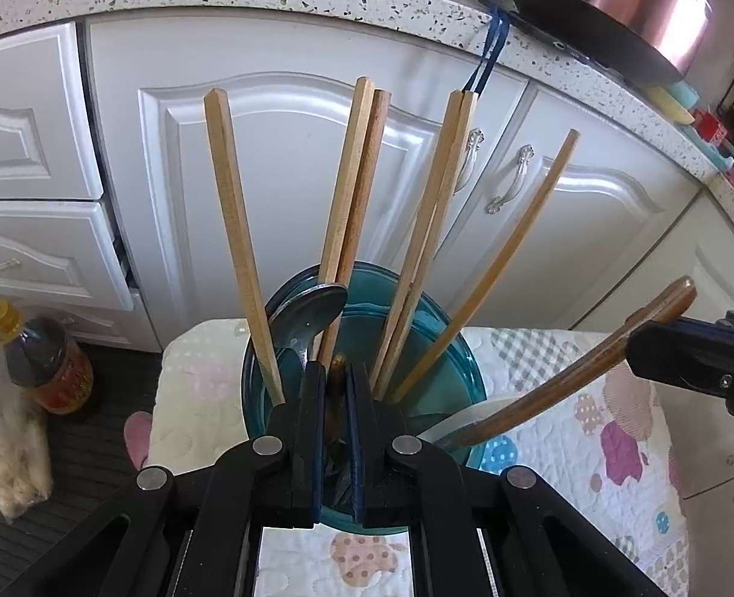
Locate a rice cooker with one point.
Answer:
(608,0)

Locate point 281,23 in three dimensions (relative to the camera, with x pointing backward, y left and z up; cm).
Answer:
(-24.2, 6.6, 22.8)

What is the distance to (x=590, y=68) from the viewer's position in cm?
27.2

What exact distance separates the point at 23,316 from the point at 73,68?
42.7 cm

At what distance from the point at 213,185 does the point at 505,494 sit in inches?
16.15

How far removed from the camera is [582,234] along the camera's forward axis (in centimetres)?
51.6

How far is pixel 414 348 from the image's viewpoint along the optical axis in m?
0.210

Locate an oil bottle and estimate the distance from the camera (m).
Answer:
(47, 362), 0.444 m

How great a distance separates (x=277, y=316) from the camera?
0.485ft

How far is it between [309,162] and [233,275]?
0.226 m

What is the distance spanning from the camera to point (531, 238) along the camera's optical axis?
51.4cm

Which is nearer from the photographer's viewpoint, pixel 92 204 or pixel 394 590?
pixel 394 590

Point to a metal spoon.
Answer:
[313,308]

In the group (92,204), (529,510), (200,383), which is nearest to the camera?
(529,510)

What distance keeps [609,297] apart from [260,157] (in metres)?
0.726

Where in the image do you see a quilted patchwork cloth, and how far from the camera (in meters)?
(608,434), 0.336 meters

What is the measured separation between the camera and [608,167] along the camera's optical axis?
0.405 m

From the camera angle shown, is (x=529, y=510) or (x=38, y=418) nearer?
(x=529, y=510)

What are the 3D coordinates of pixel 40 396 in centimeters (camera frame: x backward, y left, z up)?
(-45.3, 57.3, -18.4)

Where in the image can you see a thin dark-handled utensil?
(337, 392)

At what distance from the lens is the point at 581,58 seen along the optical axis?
9.74 inches

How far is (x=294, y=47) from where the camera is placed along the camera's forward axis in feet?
0.869

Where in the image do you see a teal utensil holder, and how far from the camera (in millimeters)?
(458, 356), 198 millimeters
